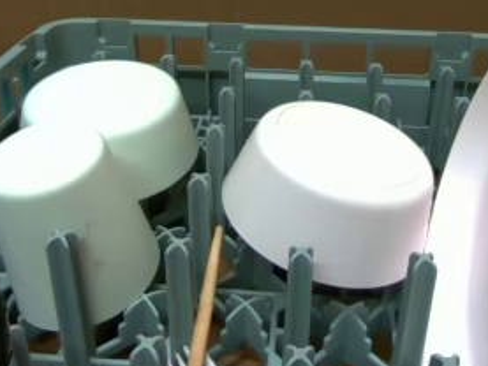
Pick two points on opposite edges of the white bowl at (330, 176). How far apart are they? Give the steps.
Real size ≈ 10.2 cm
Edges: (244, 150), (424, 239)
Size in the image = sqrt((424 - 244)^2 + (239 - 150)^2) = 201 px
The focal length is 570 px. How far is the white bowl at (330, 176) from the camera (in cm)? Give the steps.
Depth = focal length * real size / size in the image = 570 * 10.2 / 201 = 28.9 cm
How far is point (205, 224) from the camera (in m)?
0.301
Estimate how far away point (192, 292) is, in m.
0.268
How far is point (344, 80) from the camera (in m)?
0.466
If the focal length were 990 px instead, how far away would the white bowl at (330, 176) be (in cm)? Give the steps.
Depth = focal length * real size / size in the image = 990 * 10.2 / 201 = 50.2 cm
